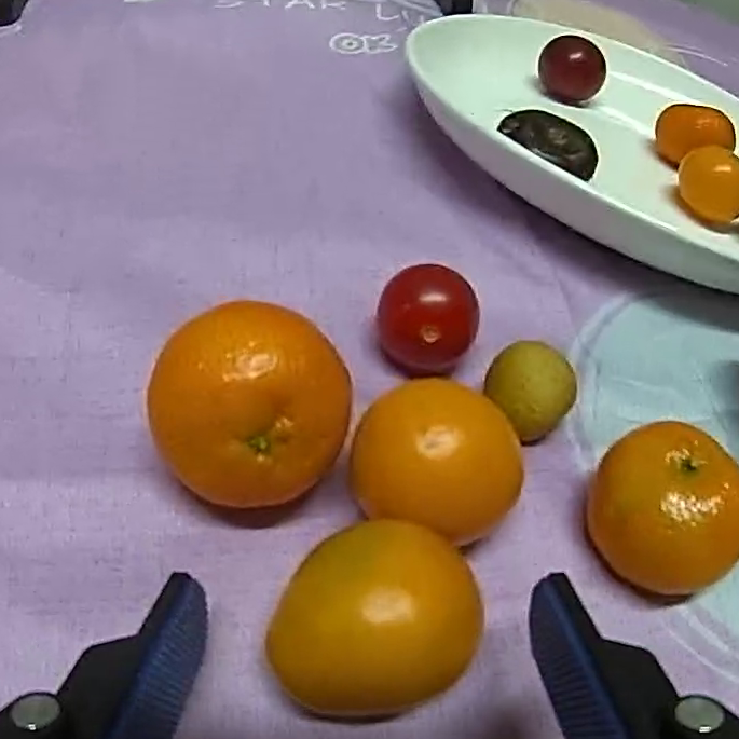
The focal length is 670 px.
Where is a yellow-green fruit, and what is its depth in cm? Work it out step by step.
Location: (530, 383)
Endpoints: (504, 348), (560, 421)
Size in the image = √((560 − 504)² + (421 − 348)²) = 92 px
Real size ≈ 2.4 cm
Depth = focal length × real size ÷ size in the image = 670 × 2.4 ÷ 92 = 17.5 cm
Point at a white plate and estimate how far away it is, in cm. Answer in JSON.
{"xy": [476, 66], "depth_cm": 31.6}
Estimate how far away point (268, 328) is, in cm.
13.2
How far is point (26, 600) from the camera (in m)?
0.125
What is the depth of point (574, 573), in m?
0.150
